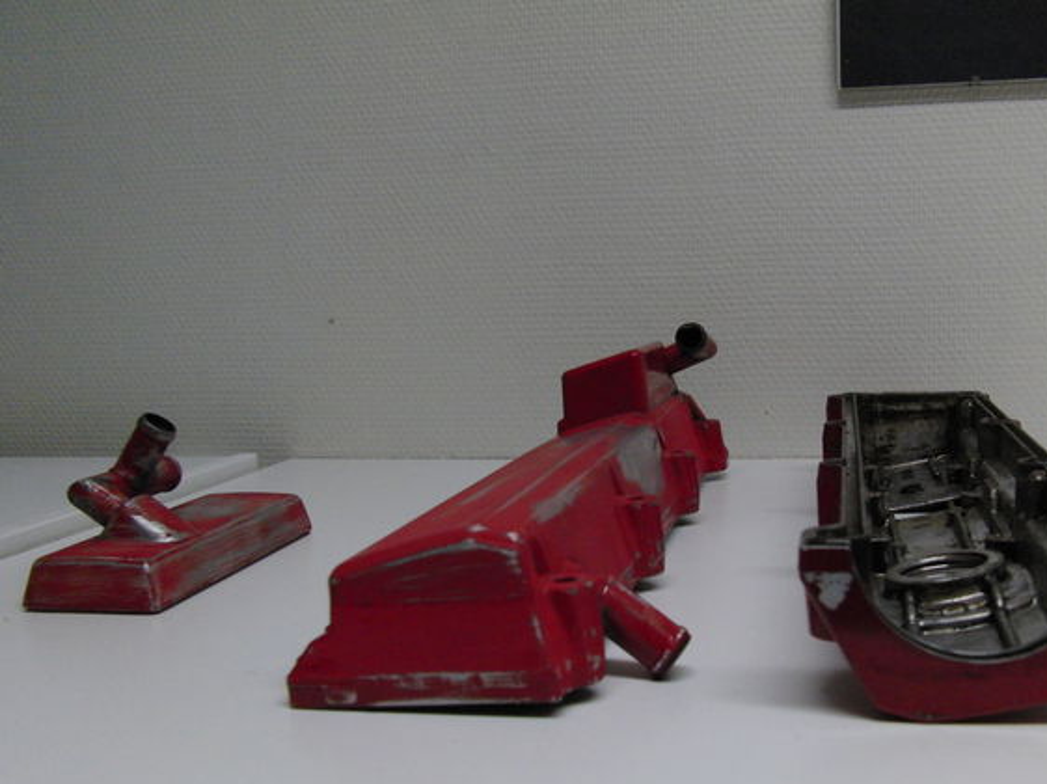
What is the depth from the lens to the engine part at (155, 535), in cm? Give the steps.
Edges: (23, 605), (309, 518)
True size parallel to the image plane: about 14.6 cm
Size in the image = sqrt((309 - 23)^2 + (605 - 518)^2) = 299 px
Focal length: about 1240 px
Depth = focal length * true size / size in the image = 1240 * 14.6 / 299 = 60.5 cm
